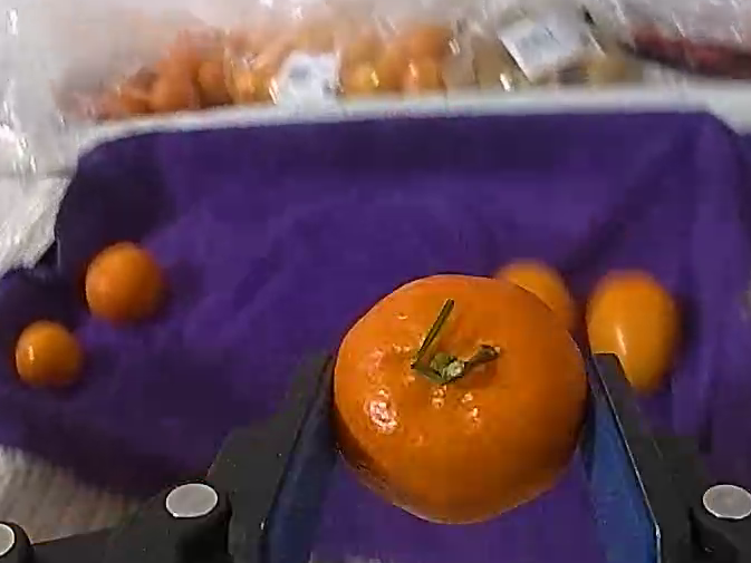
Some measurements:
1. Which is the more distant of the towel and the mandarin?
the towel
2. 25 mm of clearance, enough for the mandarin? Yes or no?
no
3. Work out how far the mandarin near (460, 397) is from the towel near (401, 206).
245 mm
